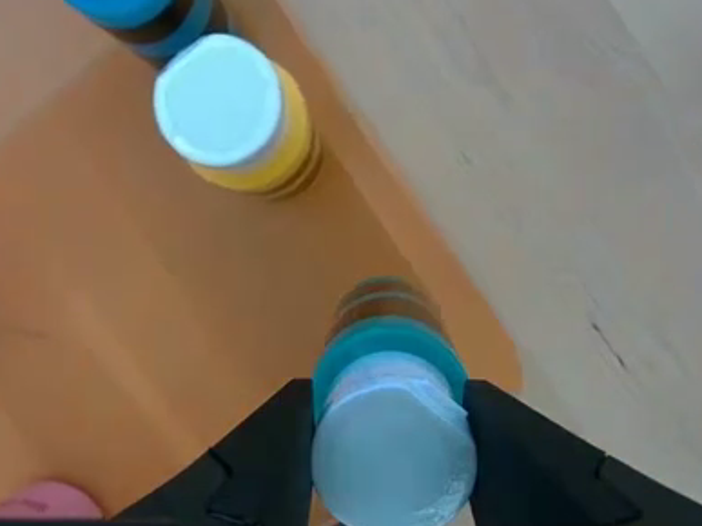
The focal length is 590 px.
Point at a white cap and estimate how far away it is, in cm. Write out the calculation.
Pixel: (218, 86)
Opposite edges: (175, 58), (266, 149)
Apparent size = sqrt((266 - 175)**2 + (149 - 58)**2) = 129 px
Actual size ~ 2.6 cm
Distance from the camera = focal length * actual size / apparent size = 590 * 2.6 / 129 = 11.9 cm
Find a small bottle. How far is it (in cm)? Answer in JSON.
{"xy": [234, 124], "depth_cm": 12.2}
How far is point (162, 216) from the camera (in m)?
0.23
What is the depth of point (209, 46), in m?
0.12
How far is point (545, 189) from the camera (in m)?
0.22
